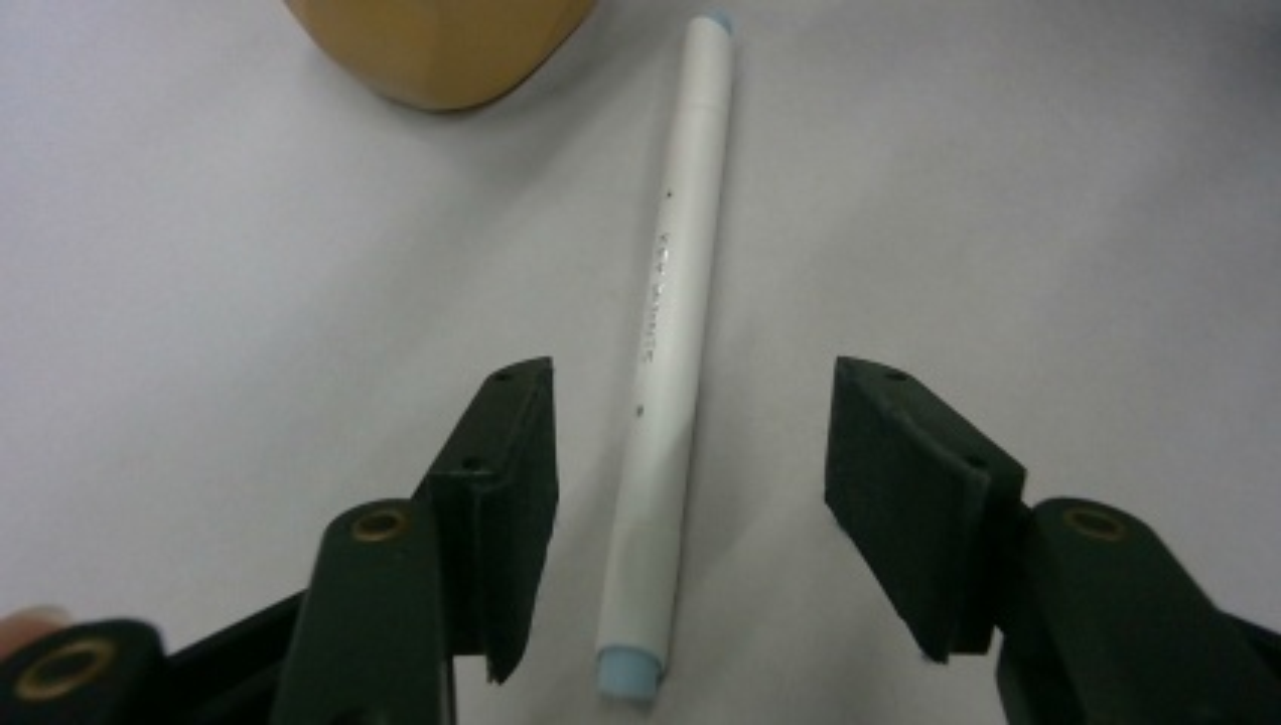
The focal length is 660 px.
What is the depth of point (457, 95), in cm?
15.2
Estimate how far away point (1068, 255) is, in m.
0.141
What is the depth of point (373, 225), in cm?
15.3
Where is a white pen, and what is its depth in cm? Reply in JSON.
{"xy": [666, 364], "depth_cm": 12.6}
